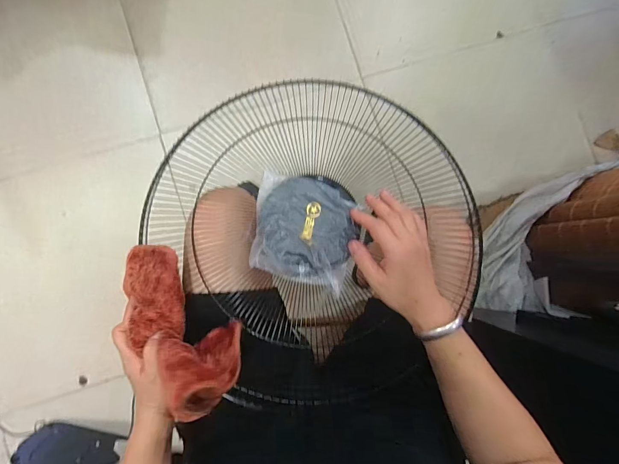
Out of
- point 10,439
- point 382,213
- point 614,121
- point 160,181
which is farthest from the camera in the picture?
point 614,121

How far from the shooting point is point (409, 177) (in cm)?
43.9

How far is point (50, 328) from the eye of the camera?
2.849ft

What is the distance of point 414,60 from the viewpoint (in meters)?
0.96

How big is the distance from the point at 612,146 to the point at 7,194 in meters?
1.69

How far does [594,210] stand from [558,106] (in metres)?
0.40

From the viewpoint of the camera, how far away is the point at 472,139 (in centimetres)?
95.7

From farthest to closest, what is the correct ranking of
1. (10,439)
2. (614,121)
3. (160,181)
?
(614,121), (10,439), (160,181)

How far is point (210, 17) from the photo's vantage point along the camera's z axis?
943 mm

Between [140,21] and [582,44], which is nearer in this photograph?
[140,21]

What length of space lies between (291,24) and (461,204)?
807 millimetres

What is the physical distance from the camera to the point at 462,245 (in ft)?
1.41

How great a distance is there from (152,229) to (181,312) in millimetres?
126

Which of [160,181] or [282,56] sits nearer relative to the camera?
[160,181]

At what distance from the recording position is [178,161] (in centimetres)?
47.2

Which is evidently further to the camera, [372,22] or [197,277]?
[372,22]

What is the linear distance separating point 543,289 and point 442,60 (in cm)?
70.4

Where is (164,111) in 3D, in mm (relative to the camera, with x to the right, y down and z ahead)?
(-404, -335, 907)

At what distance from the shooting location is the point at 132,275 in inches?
15.88

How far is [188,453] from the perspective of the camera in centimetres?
47.0

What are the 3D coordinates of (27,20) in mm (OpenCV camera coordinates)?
(-777, -584, 897)

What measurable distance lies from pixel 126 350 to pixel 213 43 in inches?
35.02

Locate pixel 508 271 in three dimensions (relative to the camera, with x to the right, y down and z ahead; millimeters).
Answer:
(540, 106, 881)
